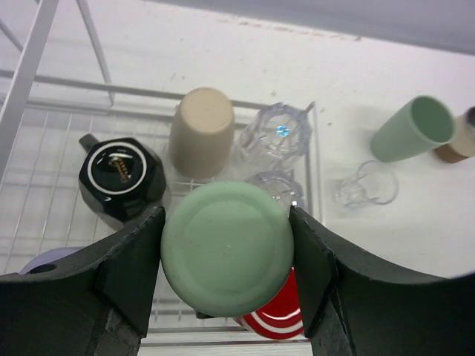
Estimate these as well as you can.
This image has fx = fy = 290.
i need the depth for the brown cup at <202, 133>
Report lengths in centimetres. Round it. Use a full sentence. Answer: The brown cup at <202, 133> appears at a camera distance of 27 cm.
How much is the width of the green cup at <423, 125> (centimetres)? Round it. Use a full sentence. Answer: The real width of the green cup at <423, 125> is roughly 7 cm.
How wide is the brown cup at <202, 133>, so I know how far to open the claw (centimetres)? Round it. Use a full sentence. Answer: The brown cup at <202, 133> is roughly 6 cm across.
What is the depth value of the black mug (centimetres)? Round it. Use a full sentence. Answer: The distance between the lens and the black mug is 24 cm.
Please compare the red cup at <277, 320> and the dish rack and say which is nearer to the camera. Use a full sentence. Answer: Between the dish rack and the red cup at <277, 320>, the nearer to the camera turns out to be the red cup.
